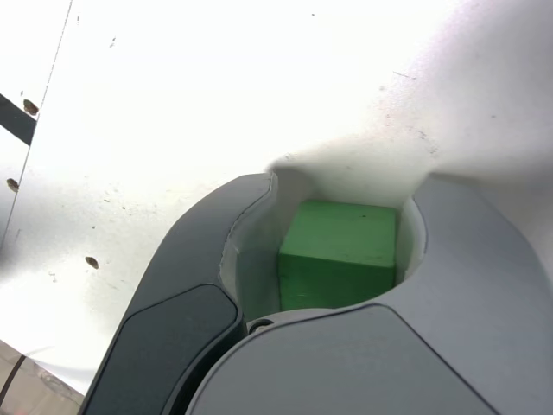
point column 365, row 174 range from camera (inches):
5.4
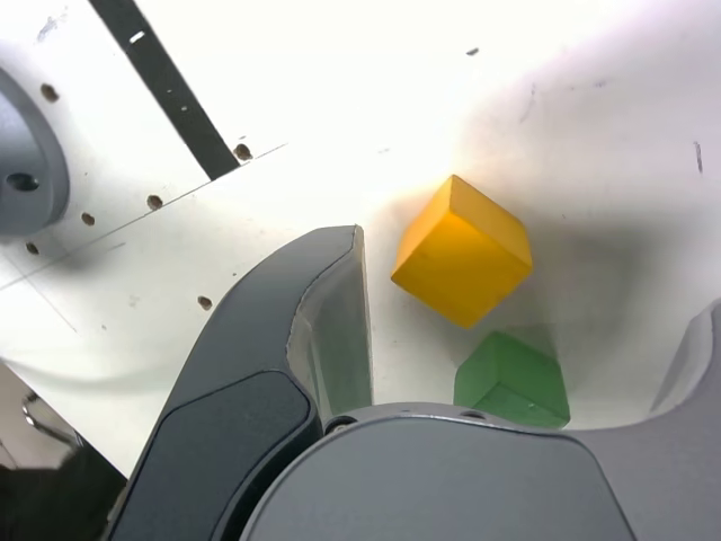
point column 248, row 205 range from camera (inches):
8.9
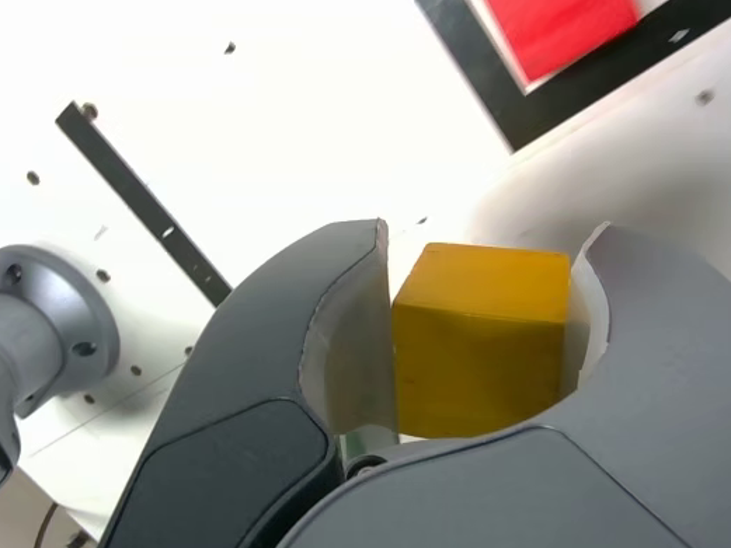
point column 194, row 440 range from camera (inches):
2.8
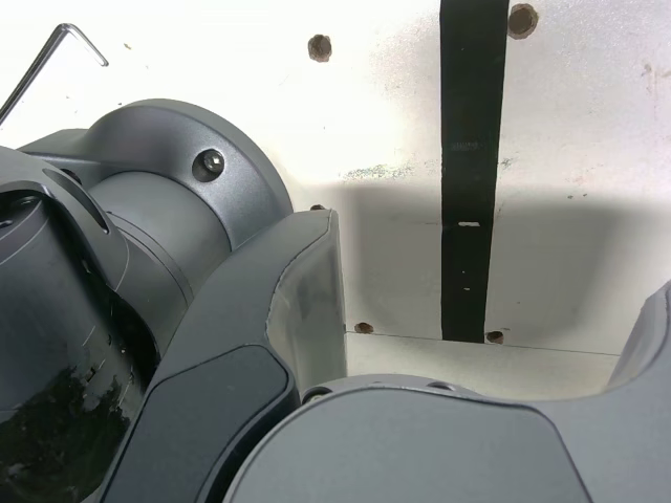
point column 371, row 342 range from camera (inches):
8.7
